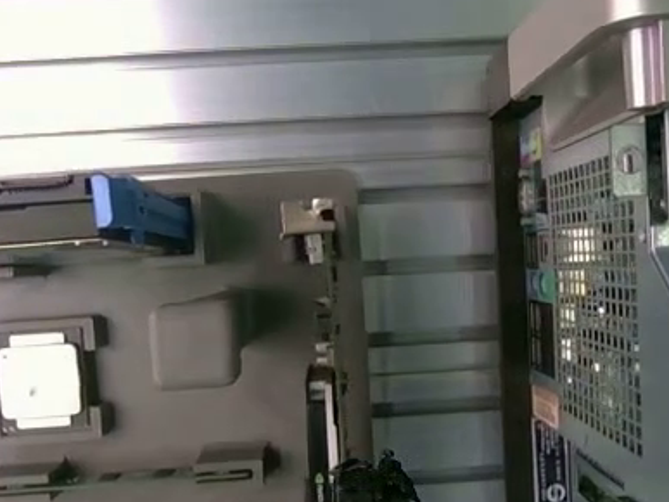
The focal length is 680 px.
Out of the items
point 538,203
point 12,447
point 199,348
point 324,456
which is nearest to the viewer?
point 199,348

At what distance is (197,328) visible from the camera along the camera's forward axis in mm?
231

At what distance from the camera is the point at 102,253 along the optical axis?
36.0cm

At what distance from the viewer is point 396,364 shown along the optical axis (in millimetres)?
380

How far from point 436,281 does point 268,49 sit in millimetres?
158

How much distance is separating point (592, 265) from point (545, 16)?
10.2 centimetres

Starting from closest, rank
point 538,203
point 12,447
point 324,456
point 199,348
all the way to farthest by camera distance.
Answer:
point 199,348
point 324,456
point 538,203
point 12,447

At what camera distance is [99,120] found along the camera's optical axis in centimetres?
37.8

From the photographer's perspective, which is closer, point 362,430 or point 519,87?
point 519,87

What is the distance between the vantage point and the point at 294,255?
1.107 feet

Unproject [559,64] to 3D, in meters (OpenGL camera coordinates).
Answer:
(0.089, 0.073, -0.270)

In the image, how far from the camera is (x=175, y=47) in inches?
14.91

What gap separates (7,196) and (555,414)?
0.845ft

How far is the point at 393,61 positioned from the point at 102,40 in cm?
16.0

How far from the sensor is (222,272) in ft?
1.214

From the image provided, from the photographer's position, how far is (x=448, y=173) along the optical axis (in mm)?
380

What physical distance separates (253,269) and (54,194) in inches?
6.23

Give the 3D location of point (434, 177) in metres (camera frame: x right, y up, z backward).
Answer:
(0.056, 0.041, -0.380)

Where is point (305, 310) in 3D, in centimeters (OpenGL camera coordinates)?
(-1.6, -3.3, -37.2)

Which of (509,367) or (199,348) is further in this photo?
(509,367)

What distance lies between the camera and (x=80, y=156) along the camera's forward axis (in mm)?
377

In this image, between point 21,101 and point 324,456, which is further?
point 21,101

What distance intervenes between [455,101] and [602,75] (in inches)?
4.69
